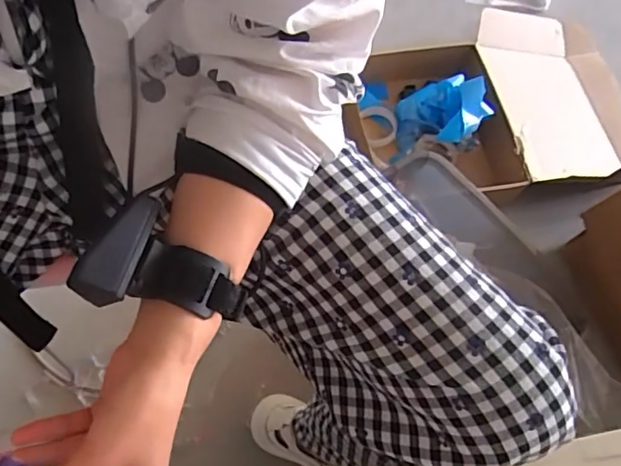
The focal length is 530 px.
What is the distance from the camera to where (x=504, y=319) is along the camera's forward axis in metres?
0.342

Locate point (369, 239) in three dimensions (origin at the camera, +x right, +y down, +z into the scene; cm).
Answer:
(3.6, 0.7, 35.3)

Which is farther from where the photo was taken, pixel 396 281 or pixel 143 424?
pixel 396 281

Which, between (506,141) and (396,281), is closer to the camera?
(396,281)

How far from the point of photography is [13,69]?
30.9 centimetres

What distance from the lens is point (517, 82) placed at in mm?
1239

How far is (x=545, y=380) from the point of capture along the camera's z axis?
332mm

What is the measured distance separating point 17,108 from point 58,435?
0.676ft

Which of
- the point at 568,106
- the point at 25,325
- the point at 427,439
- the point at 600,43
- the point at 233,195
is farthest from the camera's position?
the point at 600,43

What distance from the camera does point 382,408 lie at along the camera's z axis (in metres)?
0.382

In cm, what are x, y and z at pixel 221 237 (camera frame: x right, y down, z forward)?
(-5.6, 0.4, 31.9)

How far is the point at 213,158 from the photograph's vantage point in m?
0.337

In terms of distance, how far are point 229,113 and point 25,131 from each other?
13.6cm

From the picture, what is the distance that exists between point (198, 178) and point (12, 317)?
0.672 ft

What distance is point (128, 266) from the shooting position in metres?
0.295

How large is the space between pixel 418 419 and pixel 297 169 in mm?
187

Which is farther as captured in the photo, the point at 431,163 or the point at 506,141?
the point at 506,141

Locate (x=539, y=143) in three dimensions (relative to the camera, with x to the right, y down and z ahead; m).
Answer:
(0.449, -0.168, 1.168)

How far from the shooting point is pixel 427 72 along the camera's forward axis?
45.21 inches

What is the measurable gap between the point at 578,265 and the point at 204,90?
0.811 m

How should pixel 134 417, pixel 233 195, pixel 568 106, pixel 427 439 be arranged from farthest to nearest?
pixel 568 106
pixel 427 439
pixel 233 195
pixel 134 417

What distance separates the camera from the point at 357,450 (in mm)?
458

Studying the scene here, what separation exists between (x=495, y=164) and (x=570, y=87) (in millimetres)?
304
